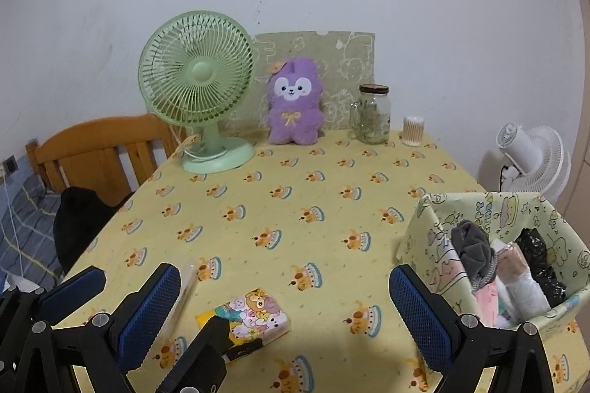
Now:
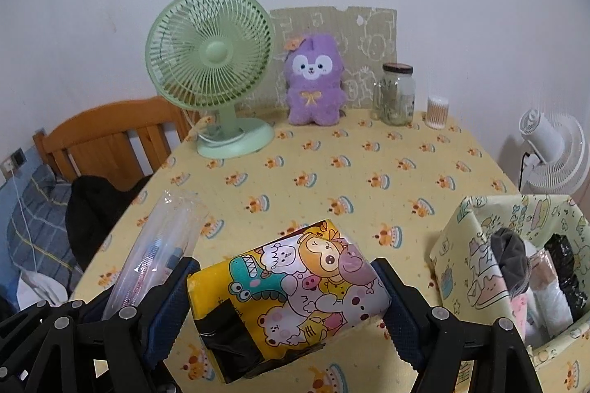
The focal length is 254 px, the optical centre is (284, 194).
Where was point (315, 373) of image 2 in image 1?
[281, 364]
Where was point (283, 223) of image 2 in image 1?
[257, 229]
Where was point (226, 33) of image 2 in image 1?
[212, 55]
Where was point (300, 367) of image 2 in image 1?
[267, 358]
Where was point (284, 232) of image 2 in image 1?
[258, 237]
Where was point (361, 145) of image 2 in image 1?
[337, 161]
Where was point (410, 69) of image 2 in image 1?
[385, 89]
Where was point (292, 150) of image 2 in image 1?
[271, 166]
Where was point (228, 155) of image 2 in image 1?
[210, 170]
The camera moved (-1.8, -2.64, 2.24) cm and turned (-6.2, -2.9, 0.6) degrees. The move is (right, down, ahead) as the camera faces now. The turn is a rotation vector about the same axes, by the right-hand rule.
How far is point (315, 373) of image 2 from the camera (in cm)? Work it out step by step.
Same point in image 1: (281, 364)
Lens distortion: too large to triangulate
Depth by eye ≈ 17.6 cm
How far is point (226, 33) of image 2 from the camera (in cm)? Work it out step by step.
Same point in image 1: (212, 55)
Lens distortion: too large to triangulate
Depth by eye ≈ 32.4 cm
